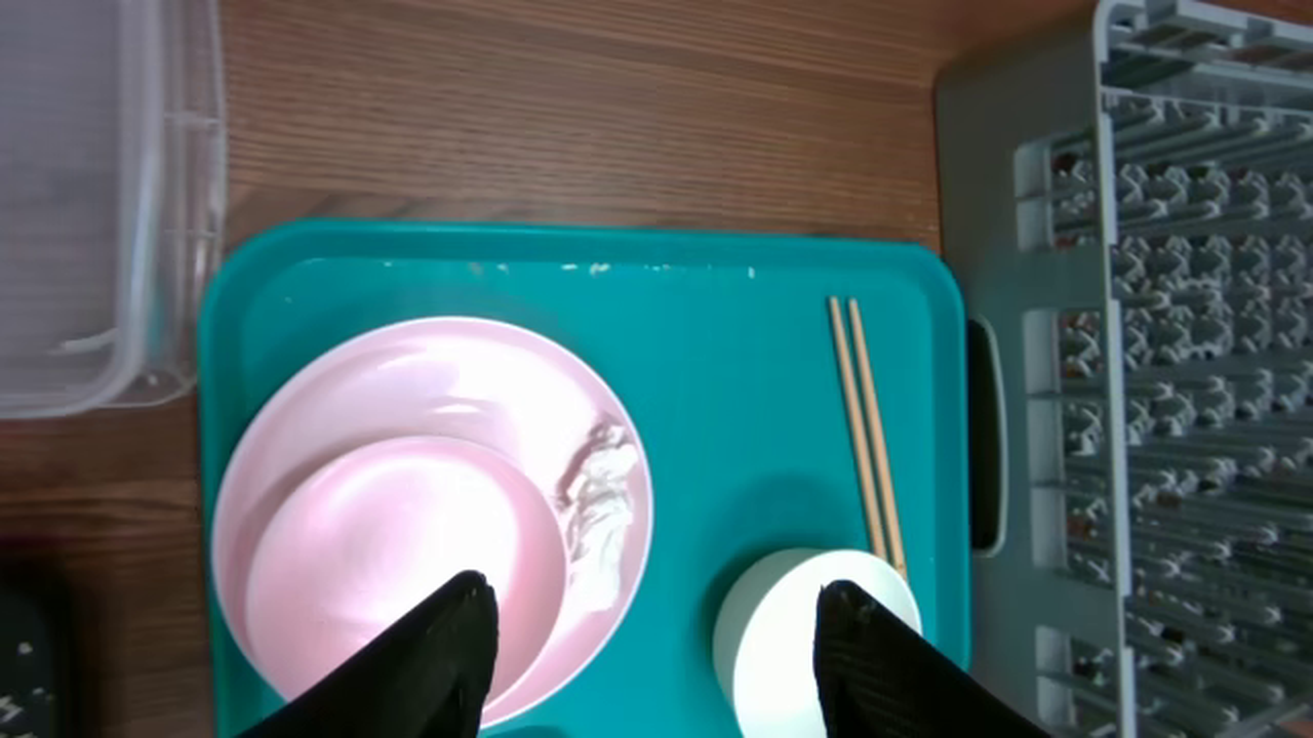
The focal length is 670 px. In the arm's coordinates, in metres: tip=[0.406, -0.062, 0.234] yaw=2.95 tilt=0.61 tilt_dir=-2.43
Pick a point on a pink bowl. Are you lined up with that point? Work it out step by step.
Pink bowl: at (421, 511)
Spot straight below the gripper: (457, 448)
Offset right in the image: about -0.014 m
Offset up in the image: about -0.029 m
Image right, in the arm's axes = (cos(yaw), sin(yaw)) = (cos(2.95), sin(2.95)) = (-0.982, 0.190)
Image up, in the arm's axes = (-sin(yaw), cos(yaw)) = (-0.190, -0.982)
Move = offset right * image right + offset up * image up = -0.014 * (-0.982, 0.190) + (-0.029) * (-0.190, -0.982) = (0.019, 0.026) m
New position = tip + move = (0.406, -0.062) + (0.019, 0.026) = (0.425, -0.036) m
Length of the move = sqrt(0.019^2 + 0.026^2) = 0.032 m
Lined up (within 0.02 m)? 0.032 >= 0.02, so no
